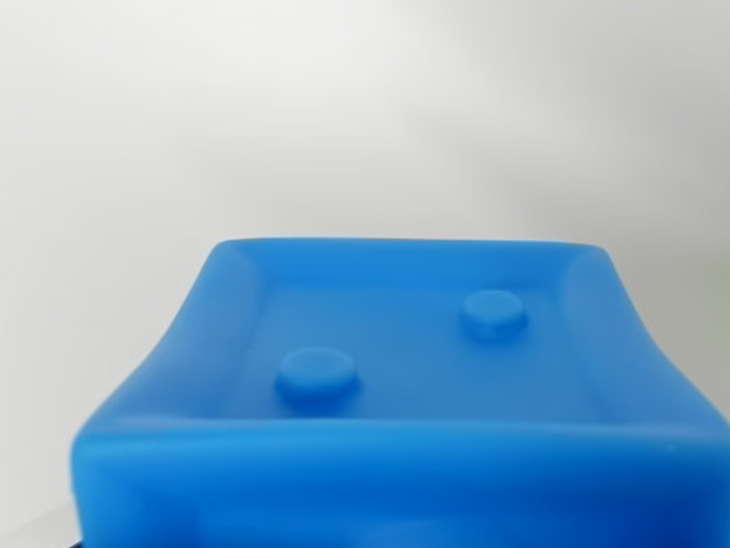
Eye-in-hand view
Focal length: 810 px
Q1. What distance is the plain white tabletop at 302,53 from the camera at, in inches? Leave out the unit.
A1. 9

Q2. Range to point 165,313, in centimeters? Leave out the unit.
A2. 26

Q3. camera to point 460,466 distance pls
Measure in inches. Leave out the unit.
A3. 3

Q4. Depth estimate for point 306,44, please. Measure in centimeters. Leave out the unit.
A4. 23

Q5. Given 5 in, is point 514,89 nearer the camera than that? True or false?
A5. false

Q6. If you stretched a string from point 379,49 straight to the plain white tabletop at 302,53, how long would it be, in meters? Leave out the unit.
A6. 0.02

